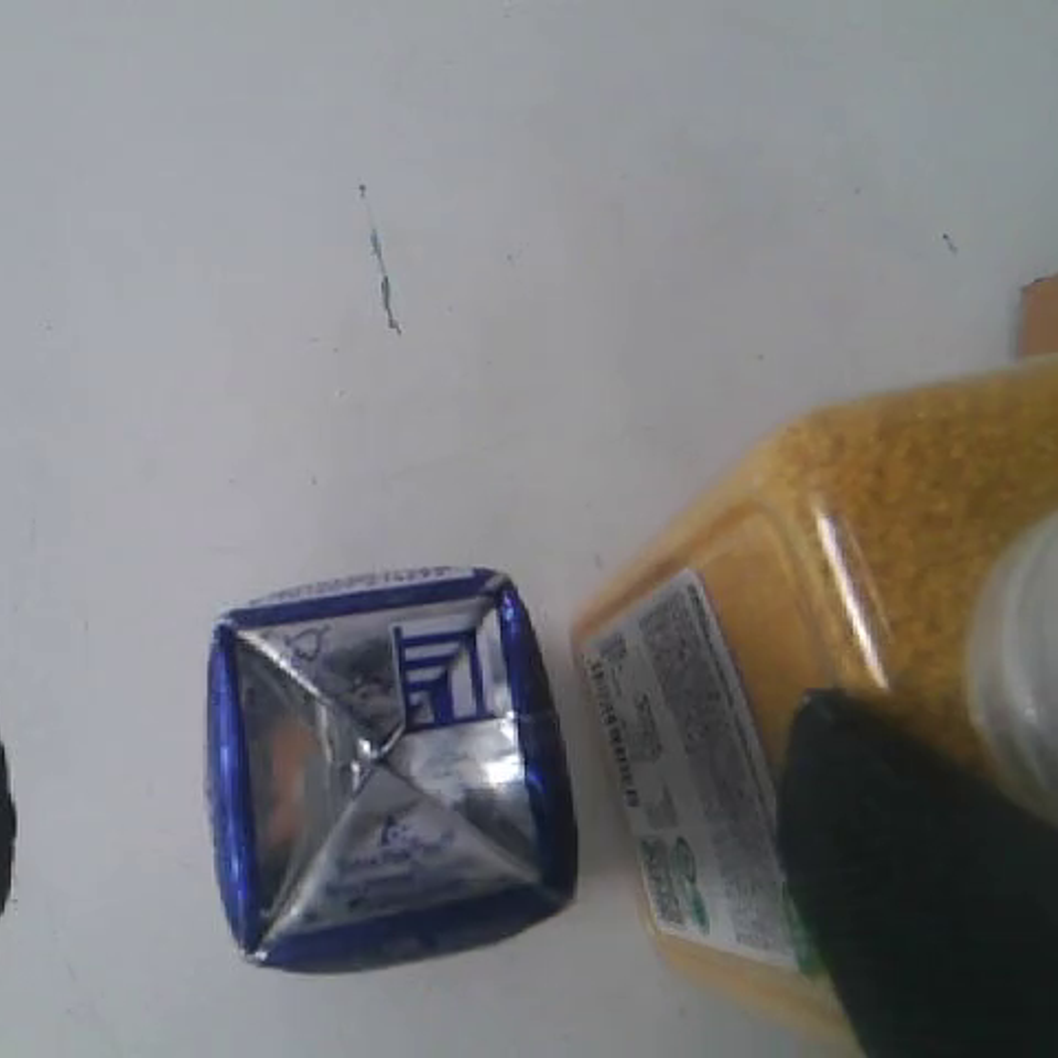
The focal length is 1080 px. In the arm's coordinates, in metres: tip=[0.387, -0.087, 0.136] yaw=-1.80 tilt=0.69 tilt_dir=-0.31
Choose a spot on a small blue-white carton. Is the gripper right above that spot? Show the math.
Small blue-white carton: pixel (389, 761)
Going straight down, the gripper lands at: (383, 783)
Offset right in the picture ≈ 0.001 m
Offset up in the picture ≈ 0.003 m
Picture right, in the arm's axes = (cos(yaw), sin(yaw)) = (cos(-1.80), sin(-1.80)) = (-0.227, -0.974)
Picture up, in the arm's axes = (-sin(yaw), cos(yaw)) = (0.974, -0.227)
Move = offset right × picture right + offset up × picture up = 0.001 × (-0.227, -0.974) + 0.003 × (0.974, -0.227) = (0.003, -0.002) m
Target = tip + move = (0.387, -0.087) + (0.003, -0.002) = (0.390, -0.089) m
Length of the move = √(0.003² + (-0.002)²) = 0.004 m
Lined up (within 0.02 m)? 0.004 < 0.02, so yes
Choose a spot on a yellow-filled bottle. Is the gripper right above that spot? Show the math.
Yellow-filled bottle: pixel (785, 664)
Going straight down, the gripper lands at: (383, 783)
Offset right in the picture ≈ 0.045 m
Offset up in the picture ≈ 0.013 m
Picture right, in the arm's axes = (cos(yaw), sin(yaw)) = (cos(-1.80), sin(-1.80)) = (-0.227, -0.974)
Picture up, in the arm's axes = (-sin(yaw), cos(yaw)) = (0.974, -0.227)
Move = offset right × picture right + offset up × picture up = 0.045 × (-0.227, -0.974) + 0.013 × (0.974, -0.227) = (0.002, -0.047) m
Target = tip + move = (0.387, -0.087) + (0.002, -0.047) = (0.389, -0.134) m
Length of the move = √(0.002² + (-0.047)²) = 0.047 m
Lined up (within 0.02 m)? 0.047 ≥ 0.02, so no
